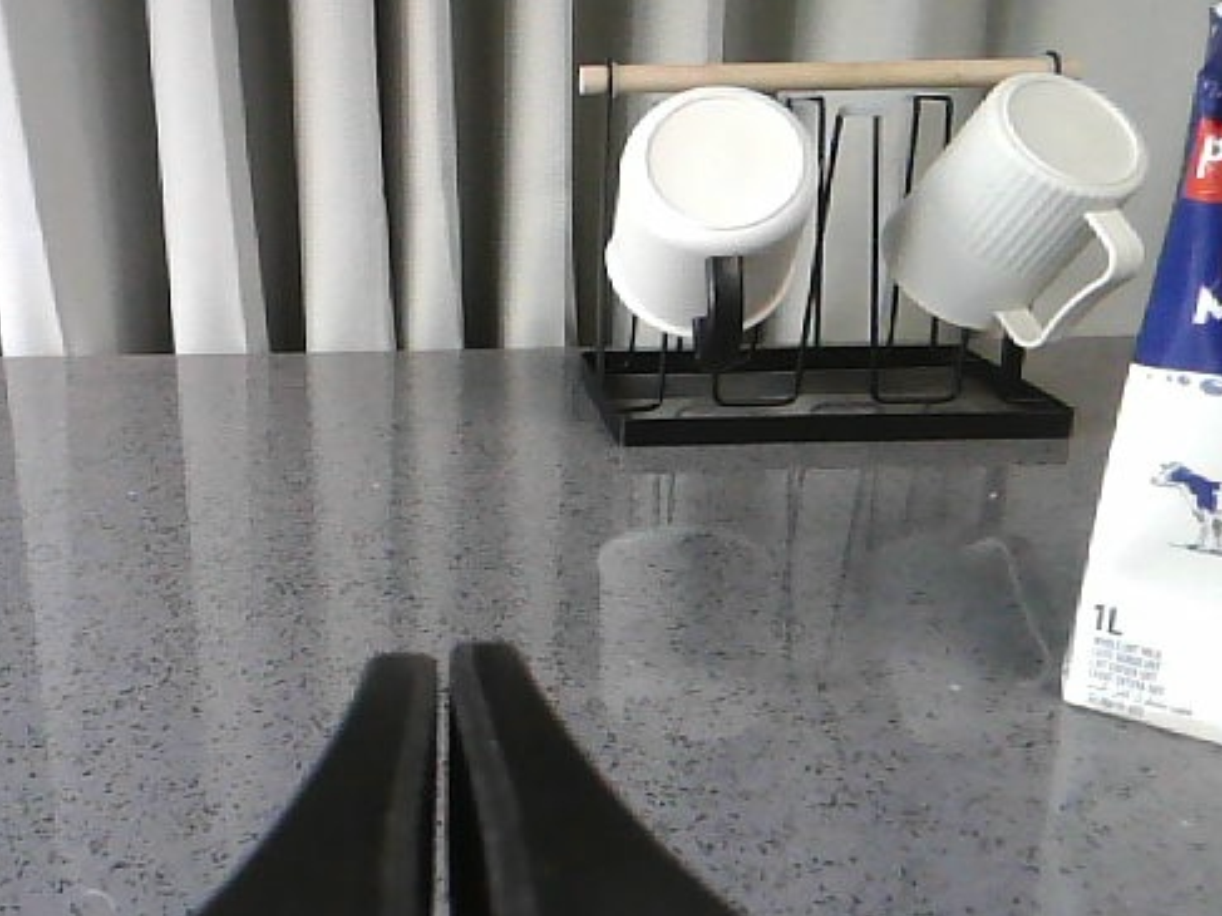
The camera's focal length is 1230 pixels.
The breadth of the cup at (1035, 179) is about 9.8 cm.
From the lens, the cup at (1035, 179) is about 54.2 cm away.
